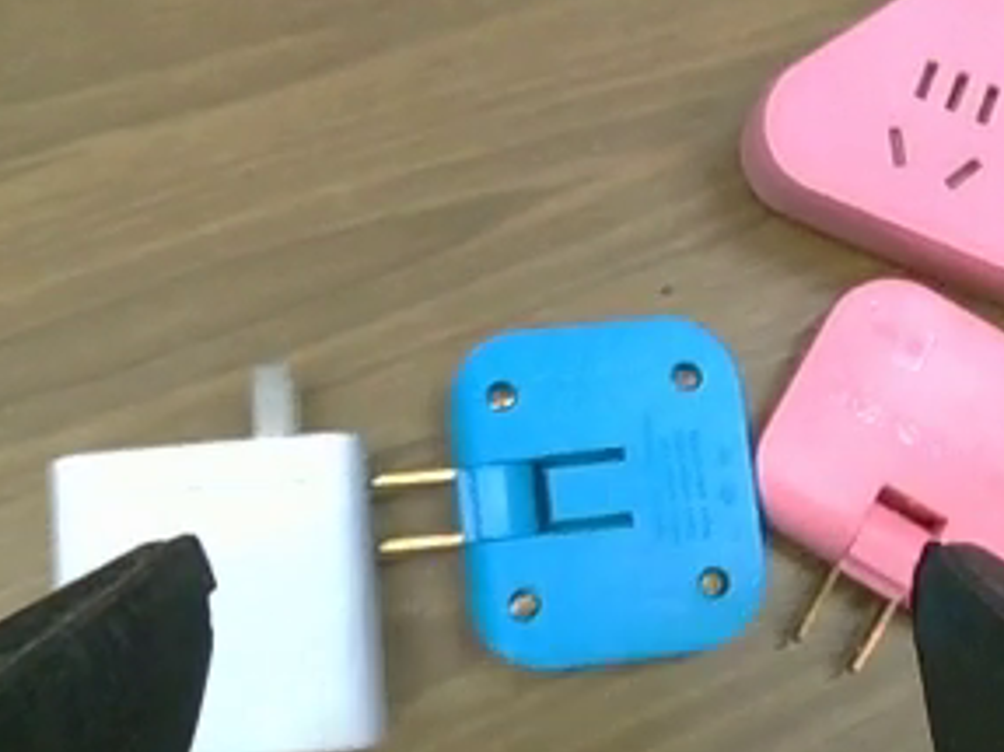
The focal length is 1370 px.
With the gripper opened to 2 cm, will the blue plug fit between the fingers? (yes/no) no
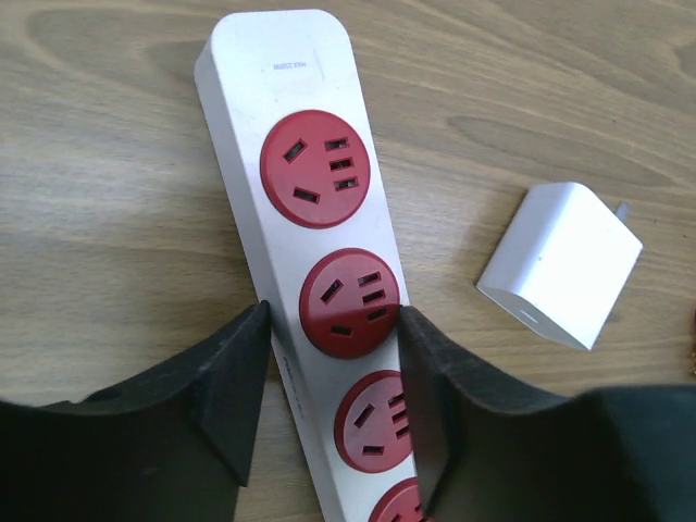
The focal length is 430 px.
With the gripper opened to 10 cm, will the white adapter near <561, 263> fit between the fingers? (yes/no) yes
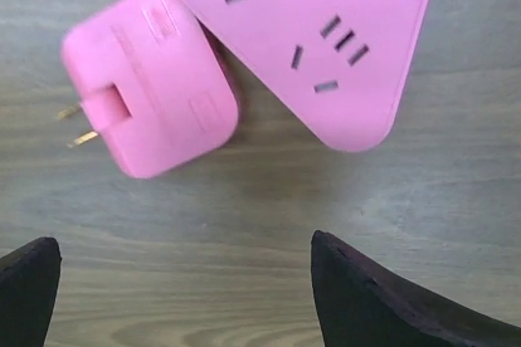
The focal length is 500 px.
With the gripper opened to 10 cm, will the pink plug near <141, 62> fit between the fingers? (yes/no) yes
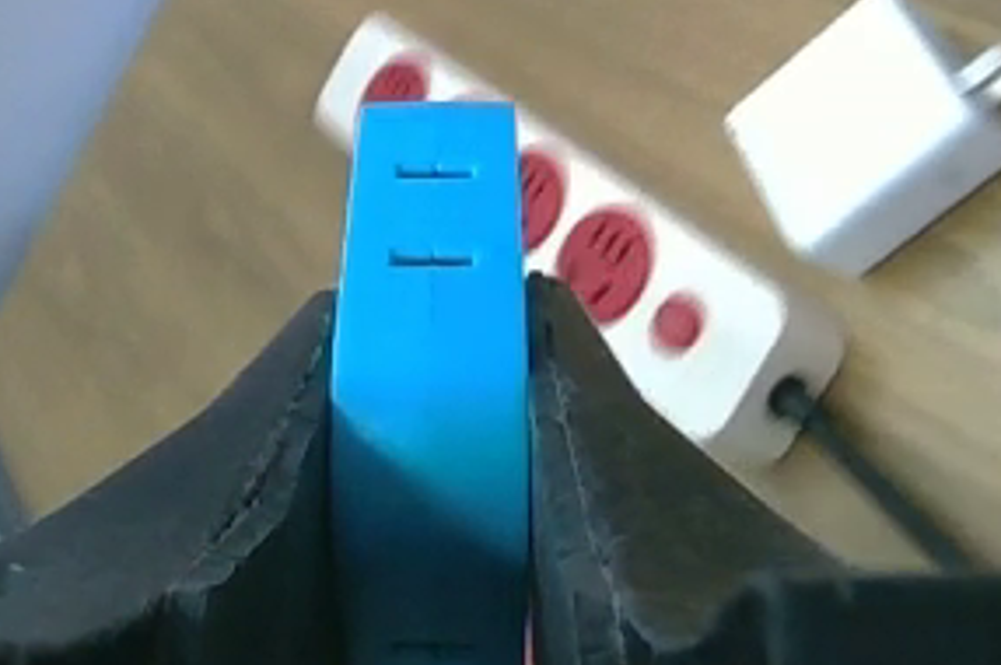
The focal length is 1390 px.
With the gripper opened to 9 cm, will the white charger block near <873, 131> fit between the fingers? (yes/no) yes
